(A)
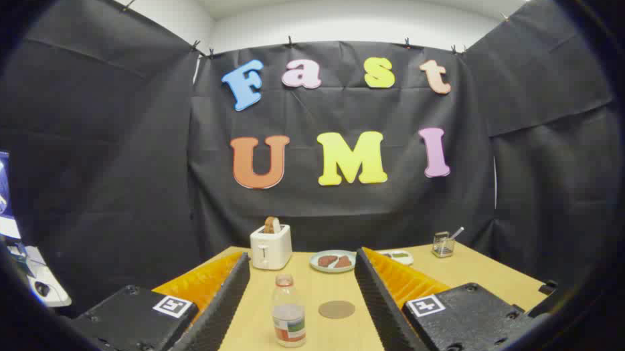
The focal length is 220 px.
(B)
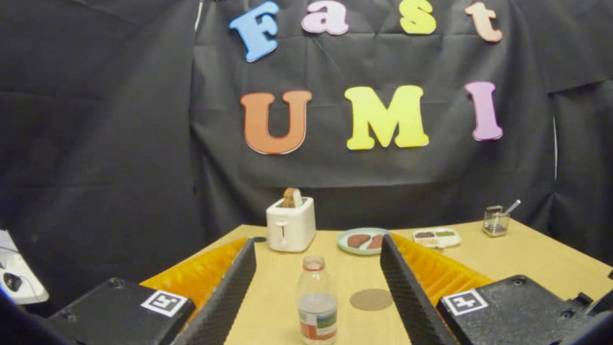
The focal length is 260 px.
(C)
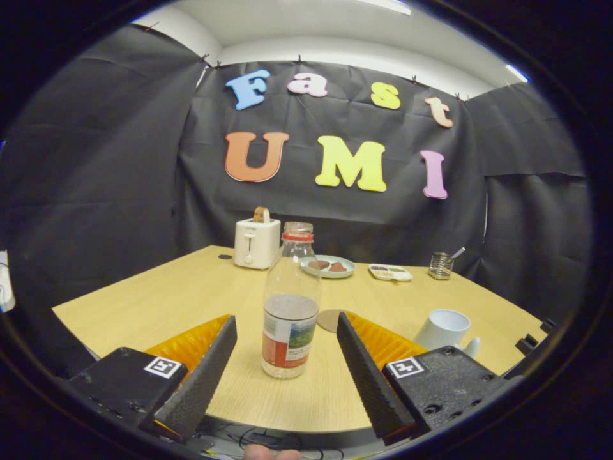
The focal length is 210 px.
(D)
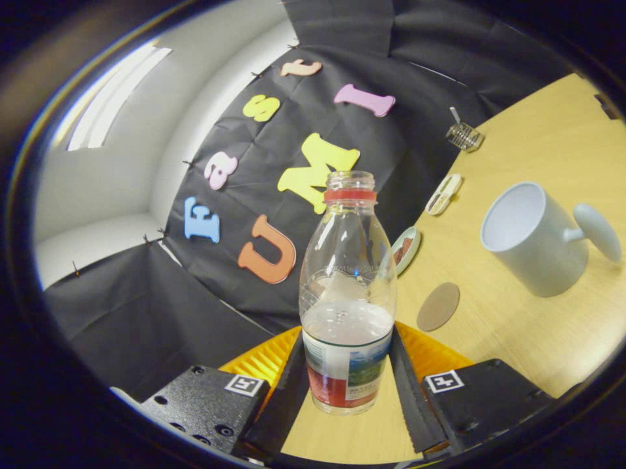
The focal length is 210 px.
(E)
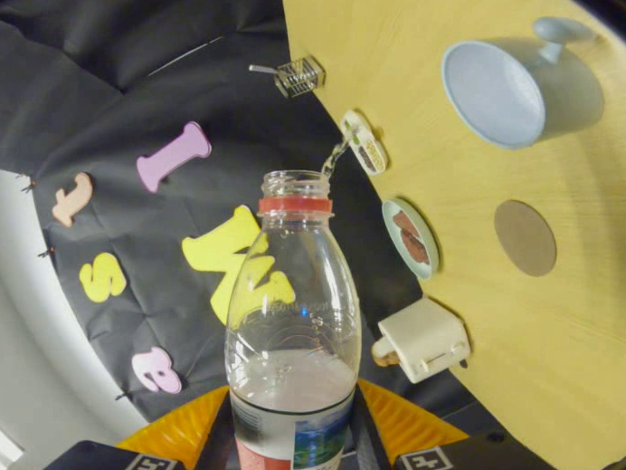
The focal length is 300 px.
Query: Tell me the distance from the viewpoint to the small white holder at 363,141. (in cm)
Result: 57.4 cm
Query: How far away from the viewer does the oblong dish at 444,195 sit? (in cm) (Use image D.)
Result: 55.4 cm
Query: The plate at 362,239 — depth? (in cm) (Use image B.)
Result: 80.7 cm
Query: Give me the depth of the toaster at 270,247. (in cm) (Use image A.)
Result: 73.9 cm
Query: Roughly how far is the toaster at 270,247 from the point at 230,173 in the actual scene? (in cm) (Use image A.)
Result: 57.2 cm
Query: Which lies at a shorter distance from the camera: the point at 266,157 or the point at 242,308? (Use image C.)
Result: the point at 242,308
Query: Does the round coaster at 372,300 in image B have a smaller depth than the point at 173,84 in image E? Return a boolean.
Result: true
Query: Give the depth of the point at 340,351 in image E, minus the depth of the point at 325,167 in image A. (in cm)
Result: -101.2 cm
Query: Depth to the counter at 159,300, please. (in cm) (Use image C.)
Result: 31.6 cm
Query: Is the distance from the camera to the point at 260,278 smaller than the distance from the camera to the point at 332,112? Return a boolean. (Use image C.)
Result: true
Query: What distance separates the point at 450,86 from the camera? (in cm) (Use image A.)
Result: 115.6 cm
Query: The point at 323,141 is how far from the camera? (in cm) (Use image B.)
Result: 108.4 cm
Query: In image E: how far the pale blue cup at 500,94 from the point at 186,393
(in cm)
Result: 139.6 cm
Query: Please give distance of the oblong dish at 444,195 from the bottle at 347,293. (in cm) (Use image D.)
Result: 61.8 cm
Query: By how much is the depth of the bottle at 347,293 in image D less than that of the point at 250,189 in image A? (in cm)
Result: 100.8 cm
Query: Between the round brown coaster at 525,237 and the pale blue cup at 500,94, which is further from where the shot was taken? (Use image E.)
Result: the round brown coaster
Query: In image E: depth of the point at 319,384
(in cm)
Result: 9.0 cm
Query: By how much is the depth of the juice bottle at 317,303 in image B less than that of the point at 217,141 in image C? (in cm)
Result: 62.5 cm
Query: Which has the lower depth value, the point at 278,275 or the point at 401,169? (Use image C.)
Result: the point at 278,275
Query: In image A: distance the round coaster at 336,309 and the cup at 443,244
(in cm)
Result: 55.8 cm
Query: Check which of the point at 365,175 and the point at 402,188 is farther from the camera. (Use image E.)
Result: the point at 365,175
